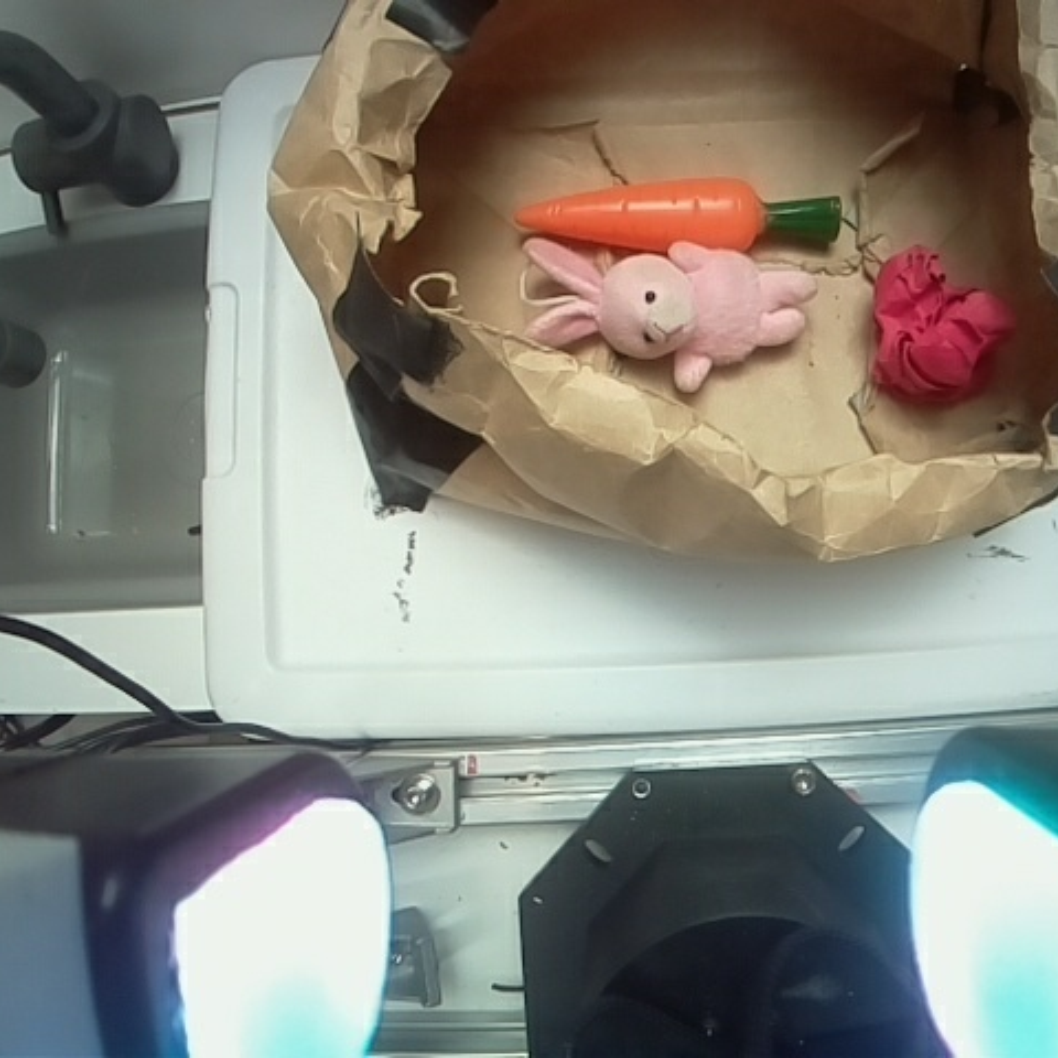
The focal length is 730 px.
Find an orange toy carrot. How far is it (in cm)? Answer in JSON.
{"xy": [653, 212], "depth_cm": 29.1}
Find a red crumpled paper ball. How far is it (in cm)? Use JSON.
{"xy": [933, 325], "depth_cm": 27.3}
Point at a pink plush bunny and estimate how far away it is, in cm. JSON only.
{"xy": [668, 303], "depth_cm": 28.0}
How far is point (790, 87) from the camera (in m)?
0.317
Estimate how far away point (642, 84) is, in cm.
31.5
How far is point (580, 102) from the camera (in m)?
0.316
